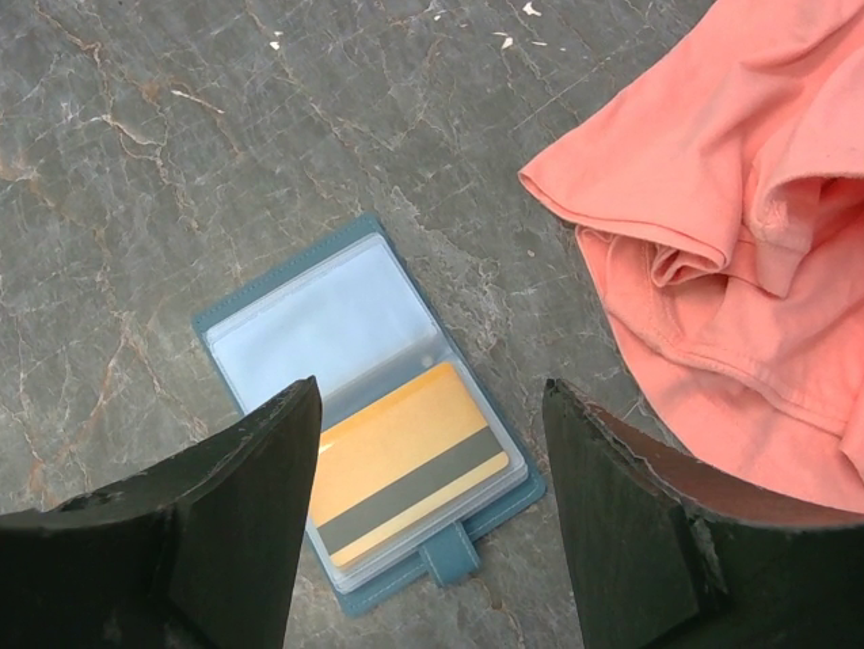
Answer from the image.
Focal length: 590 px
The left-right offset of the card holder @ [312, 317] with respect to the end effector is 2.2 inches left.
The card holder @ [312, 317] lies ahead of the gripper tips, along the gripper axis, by 3.7 inches.
